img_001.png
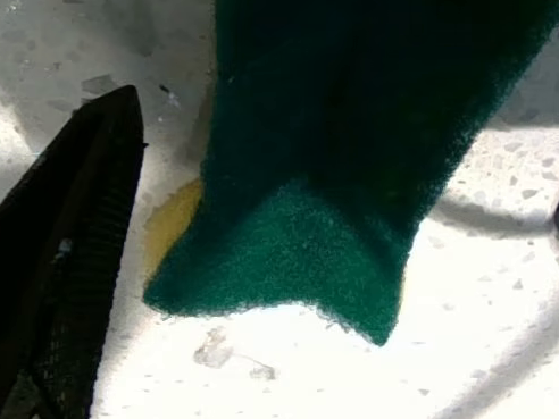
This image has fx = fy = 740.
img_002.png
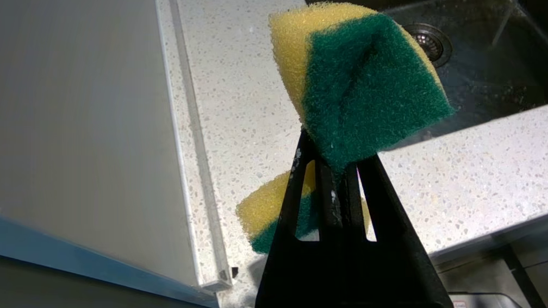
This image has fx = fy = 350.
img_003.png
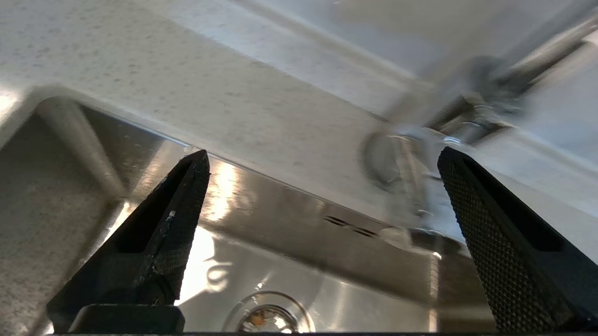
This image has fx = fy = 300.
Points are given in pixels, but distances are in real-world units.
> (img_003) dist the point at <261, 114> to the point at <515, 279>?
20.1 centimeters.
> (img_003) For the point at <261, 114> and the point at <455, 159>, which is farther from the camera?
The point at <261, 114>.
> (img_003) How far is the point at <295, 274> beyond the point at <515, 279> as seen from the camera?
35.8 centimeters.
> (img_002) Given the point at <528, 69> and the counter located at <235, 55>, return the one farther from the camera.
The point at <528, 69>.
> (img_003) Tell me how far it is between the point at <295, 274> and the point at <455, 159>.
36.1 centimeters.
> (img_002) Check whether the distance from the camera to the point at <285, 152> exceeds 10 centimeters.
Yes.
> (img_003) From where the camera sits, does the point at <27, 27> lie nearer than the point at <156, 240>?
No.
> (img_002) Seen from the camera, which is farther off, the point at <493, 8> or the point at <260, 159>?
The point at <493, 8>.
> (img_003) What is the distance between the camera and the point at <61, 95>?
19.5 centimeters.
